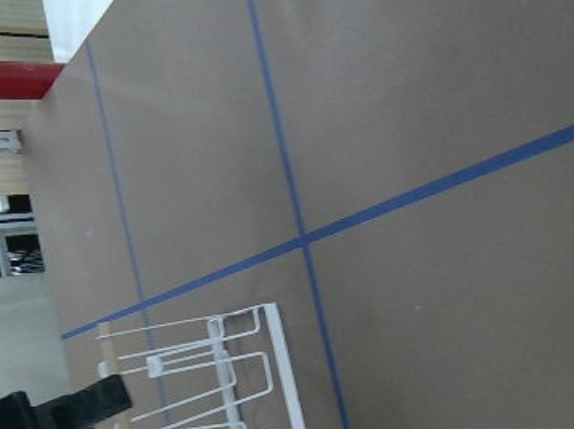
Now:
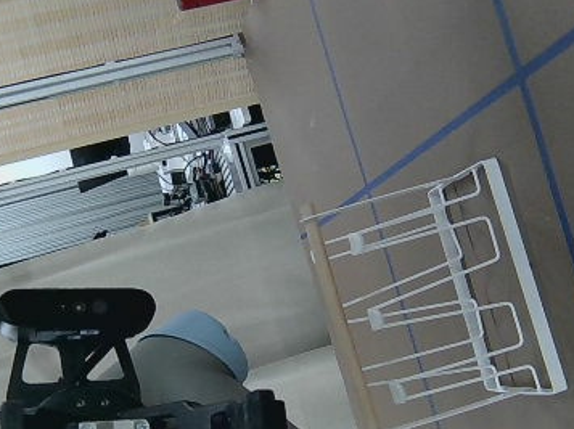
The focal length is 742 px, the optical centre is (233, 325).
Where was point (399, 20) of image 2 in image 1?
[194, 165]
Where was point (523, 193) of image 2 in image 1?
[298, 338]
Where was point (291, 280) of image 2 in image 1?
[36, 373]
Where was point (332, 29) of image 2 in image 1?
[123, 154]
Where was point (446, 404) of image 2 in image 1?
out of view
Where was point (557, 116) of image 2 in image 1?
[333, 280]
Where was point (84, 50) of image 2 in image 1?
out of view
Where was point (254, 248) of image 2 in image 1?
[0, 337]
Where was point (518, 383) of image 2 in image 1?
out of view
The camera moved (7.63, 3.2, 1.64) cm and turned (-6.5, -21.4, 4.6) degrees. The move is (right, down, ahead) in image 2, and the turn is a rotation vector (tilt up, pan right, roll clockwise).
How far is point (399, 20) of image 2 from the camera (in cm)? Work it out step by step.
In image 1: (194, 165)
Lens distortion: small
Without the rotation = (194, 165) rotated by (6.5, 21.4, -4.6) degrees = (465, 55)
Parallax in x = 465 − 399 = 66 px
Pixels from centre = 465 − 233 = 232 px
Depth = (focal length × move right − pixels from centre × move ahead) ÷ parallax = (742 × 7.63 − 232 × 1.64) ÷ 66 = (5661.46 − 380.48) ÷ 66 = 5280.98 ÷ 66 = 80.0 cm
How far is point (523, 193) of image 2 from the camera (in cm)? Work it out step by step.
In image 1: (298, 338)
Lens distortion: small
Without the rotation = (298, 338) rotated by (6.5, 21.4, -4.6) degrees = (600, 231)
Parallax in x = 600 − 523 = 77 px
Pixels from centre = 600 − 233 = 367 px
Depth = (focal length × move right − pixels from centre × move ahead) ÷ parallax = (742 × 7.63 − 367 × 1.64) ÷ 77 = (5661.46 − 601.88) ÷ 77 = 5059.58 ÷ 77 = 65.7 cm
